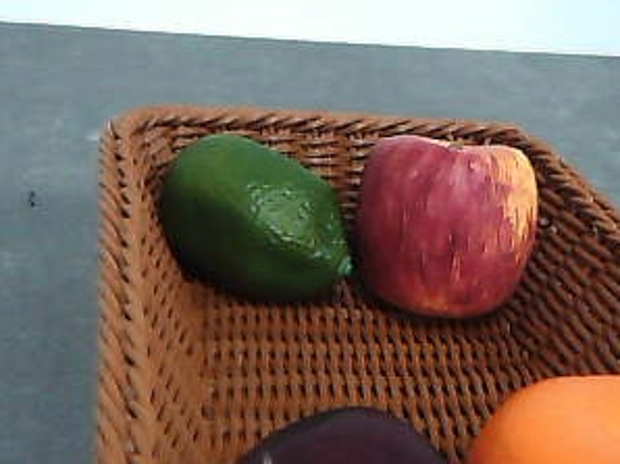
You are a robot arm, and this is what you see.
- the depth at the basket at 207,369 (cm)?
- 33.6cm
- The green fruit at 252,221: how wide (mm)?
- 56mm
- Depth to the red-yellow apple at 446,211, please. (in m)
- 0.340m
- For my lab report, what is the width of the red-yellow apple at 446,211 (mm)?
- 67mm
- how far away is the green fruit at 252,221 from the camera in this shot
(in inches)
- 13.7in
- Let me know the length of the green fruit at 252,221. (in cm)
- 8.1cm
